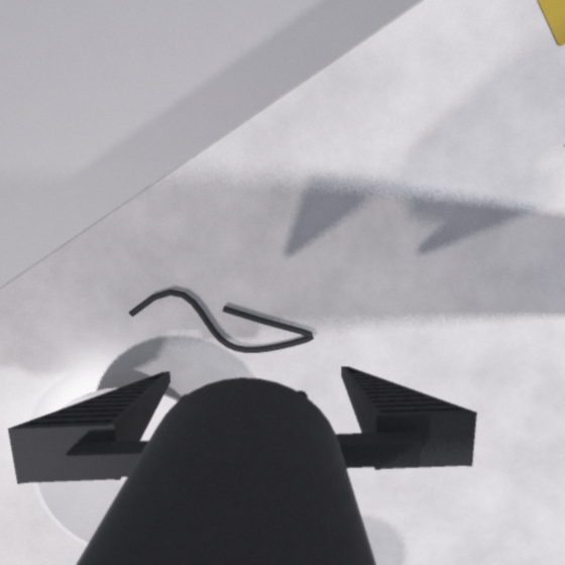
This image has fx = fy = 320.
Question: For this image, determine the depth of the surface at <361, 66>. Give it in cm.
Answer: 20.9cm.

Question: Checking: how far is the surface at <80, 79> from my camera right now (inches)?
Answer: 38.8in.

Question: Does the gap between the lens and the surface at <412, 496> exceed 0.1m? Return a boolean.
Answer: True

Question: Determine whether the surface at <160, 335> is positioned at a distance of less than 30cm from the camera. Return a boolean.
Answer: True

